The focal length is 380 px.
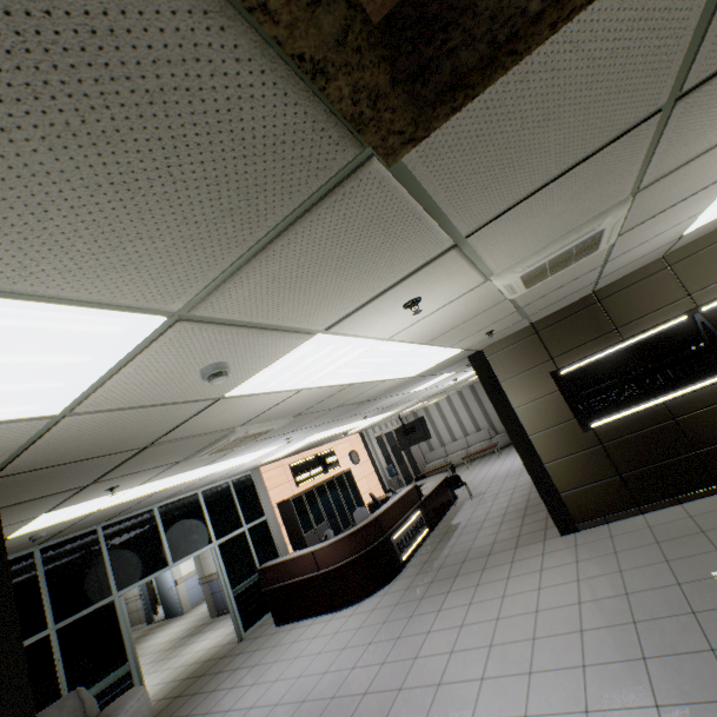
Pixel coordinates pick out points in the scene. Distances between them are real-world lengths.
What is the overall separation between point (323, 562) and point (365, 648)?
2154 mm

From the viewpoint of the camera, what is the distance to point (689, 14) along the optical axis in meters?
1.11

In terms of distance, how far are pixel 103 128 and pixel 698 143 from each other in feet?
9.42

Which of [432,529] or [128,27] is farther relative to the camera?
[432,529]

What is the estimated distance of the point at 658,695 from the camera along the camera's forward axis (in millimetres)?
2833

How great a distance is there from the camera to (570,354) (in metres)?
6.07

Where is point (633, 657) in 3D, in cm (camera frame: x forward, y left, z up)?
(325, -238, -258)

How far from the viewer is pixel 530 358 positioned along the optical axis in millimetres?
6362

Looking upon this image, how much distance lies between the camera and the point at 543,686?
3.39 metres

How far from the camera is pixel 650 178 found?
89.6 inches

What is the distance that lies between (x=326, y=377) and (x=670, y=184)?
119 inches

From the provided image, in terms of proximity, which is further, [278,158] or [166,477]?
[166,477]

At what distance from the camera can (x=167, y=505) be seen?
825 cm

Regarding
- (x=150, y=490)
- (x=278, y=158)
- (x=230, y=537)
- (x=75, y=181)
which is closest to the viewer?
(x=75, y=181)

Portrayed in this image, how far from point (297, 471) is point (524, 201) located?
11.1m

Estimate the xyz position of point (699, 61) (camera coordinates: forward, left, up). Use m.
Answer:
(1.36, -1.27, 1.11)

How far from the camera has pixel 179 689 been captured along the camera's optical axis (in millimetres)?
7118

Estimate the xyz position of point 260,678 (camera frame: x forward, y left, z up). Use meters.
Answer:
(6.05, 1.53, -5.03)

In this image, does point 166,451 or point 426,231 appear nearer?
point 426,231

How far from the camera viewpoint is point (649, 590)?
3.96 m

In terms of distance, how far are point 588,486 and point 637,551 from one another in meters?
1.29

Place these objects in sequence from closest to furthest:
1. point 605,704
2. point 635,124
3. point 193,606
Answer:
point 635,124 < point 605,704 < point 193,606

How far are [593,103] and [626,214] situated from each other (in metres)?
1.89
